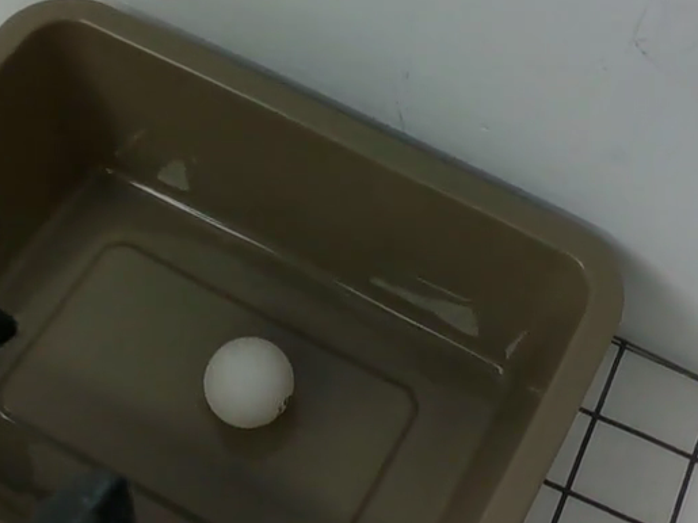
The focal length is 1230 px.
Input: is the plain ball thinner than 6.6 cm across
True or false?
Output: true
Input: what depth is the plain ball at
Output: Its depth is about 54.9 cm.
